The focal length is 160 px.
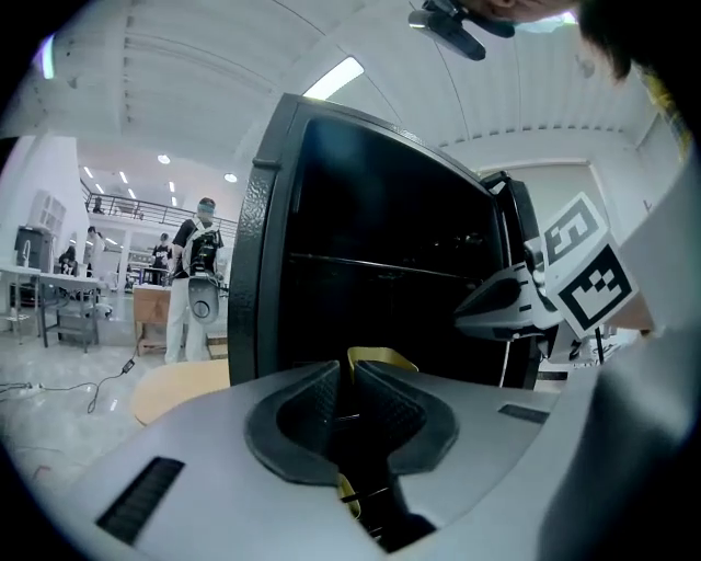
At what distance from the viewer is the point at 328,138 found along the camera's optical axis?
4.92 inches

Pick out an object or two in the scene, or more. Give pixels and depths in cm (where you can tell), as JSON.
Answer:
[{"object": "mini fridge", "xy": [253, 297], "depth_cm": 9.1}, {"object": "yellow container", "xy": [382, 356]}]

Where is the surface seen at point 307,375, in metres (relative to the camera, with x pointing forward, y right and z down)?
(0.089, -0.025, 0.056)

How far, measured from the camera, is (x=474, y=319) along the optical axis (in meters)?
0.149

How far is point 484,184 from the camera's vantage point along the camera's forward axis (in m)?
0.185

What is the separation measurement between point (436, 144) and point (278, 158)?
99.51 inches

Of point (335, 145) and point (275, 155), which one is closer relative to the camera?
point (275, 155)

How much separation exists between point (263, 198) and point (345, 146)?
0.101 m

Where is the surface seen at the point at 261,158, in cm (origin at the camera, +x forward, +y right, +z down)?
(9.2, -6.2, -8.6)

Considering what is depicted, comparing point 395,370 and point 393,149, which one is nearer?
point 395,370

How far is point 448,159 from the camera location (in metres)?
0.156

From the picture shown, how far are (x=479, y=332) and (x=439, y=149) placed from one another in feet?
0.703

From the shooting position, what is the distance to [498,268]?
0.653 ft

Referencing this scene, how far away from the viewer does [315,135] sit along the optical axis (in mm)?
120

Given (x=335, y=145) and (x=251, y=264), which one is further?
(x=335, y=145)

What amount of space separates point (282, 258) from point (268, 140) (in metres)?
0.092

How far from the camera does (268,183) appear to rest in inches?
3.74

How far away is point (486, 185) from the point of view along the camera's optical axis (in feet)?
0.613
